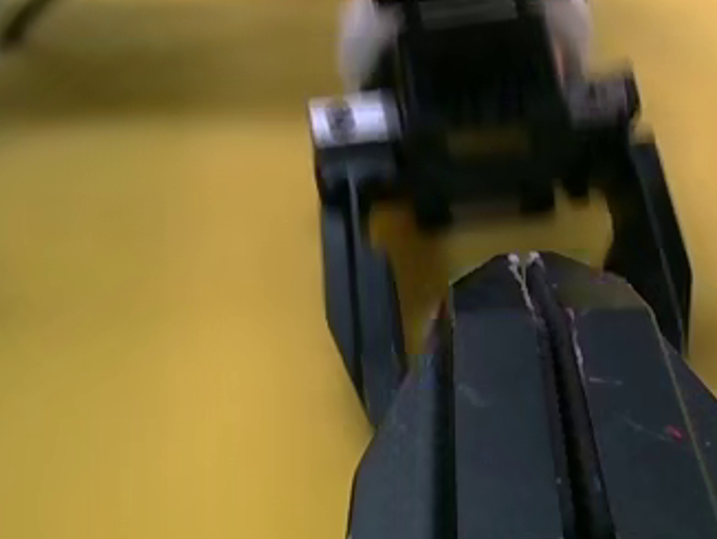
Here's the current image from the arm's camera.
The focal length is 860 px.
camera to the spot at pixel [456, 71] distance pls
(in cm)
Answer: about 18.8 centimetres
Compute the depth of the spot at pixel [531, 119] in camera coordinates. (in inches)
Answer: about 7.3 inches
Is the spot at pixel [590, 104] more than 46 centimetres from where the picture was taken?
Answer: no
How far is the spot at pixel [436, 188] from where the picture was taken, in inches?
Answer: about 8.0 inches
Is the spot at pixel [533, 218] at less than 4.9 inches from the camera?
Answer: no
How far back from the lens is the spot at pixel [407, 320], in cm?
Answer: about 20.7 centimetres
